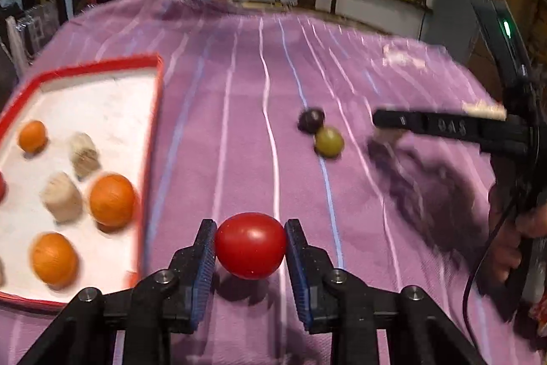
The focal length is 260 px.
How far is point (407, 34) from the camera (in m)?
1.509
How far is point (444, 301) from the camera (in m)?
0.128
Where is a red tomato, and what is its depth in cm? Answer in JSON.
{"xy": [250, 241], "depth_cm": 10.5}
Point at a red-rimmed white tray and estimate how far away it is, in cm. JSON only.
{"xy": [107, 100], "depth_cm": 27.0}
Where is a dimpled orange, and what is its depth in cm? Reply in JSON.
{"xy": [112, 194], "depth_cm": 14.8}
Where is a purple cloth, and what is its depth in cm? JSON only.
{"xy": [400, 216], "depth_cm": 18.3}
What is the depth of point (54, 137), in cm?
22.0
